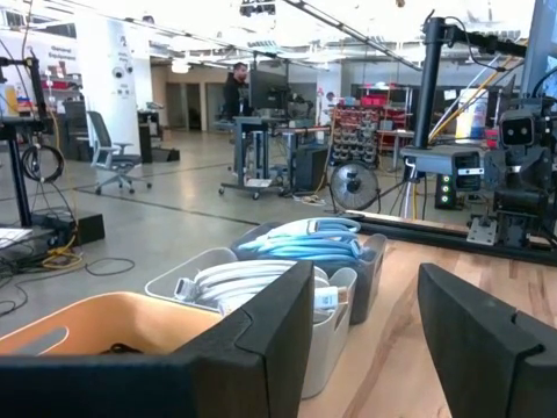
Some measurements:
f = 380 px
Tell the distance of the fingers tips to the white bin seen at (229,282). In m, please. 0.264 m in a straight line.
